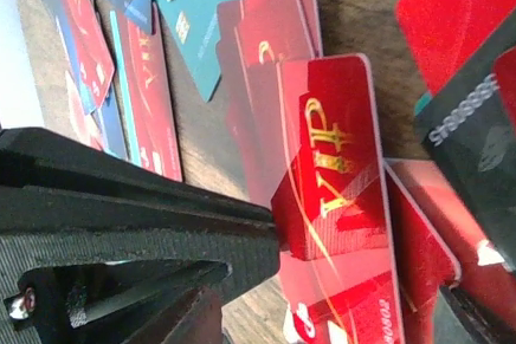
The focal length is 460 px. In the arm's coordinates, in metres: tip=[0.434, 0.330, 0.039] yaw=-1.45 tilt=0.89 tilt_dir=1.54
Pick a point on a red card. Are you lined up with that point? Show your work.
Red card: pixel (447, 14)
Where the gripper would land if lowered vertically: (378, 287)
Offset right in the picture ≈ 0.011 m
Offset up in the picture ≈ 0.059 m
Picture right, in the arm's axes = (cos(yaw), sin(yaw)) = (cos(-1.45), sin(-1.45)) = (0.121, -0.993)
Picture up, in the arm's axes = (-sin(yaw), cos(yaw)) = (0.993, 0.121)
Move = offset right × picture right + offset up × picture up = 0.011 × (0.121, -0.993) + 0.059 × (0.993, 0.121) = (0.060, -0.004) m
New position = tip + move = (0.434, 0.330) + (0.060, -0.004) = (0.494, 0.326) m
Distance to move = √(0.060² + (-0.004)²) = 0.060 m
Lined up (within 0.02 m)? 0.060 ≥ 0.02, so no
